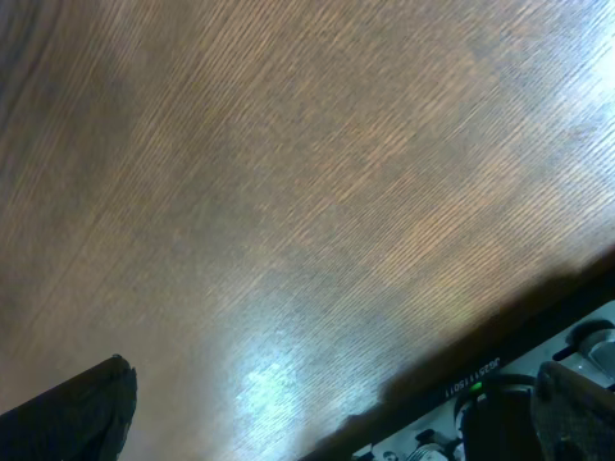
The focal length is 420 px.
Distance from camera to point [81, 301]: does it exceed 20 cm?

Yes.

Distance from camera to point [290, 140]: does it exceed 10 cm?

Yes.

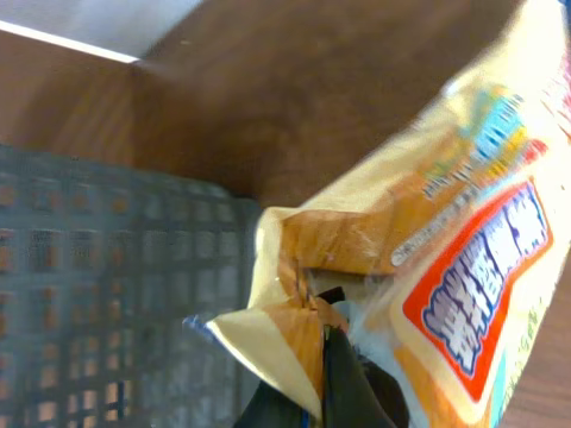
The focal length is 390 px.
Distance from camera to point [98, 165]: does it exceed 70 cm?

No.

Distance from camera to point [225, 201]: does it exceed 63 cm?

No.

